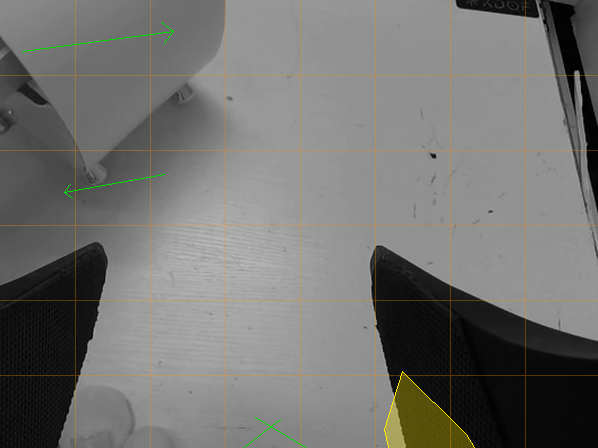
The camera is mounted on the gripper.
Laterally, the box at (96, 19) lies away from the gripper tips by 9.2 centimeters left.
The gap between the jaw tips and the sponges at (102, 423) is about 27.5 centimeters.
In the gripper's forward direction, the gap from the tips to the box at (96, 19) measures 17.7 centimeters.
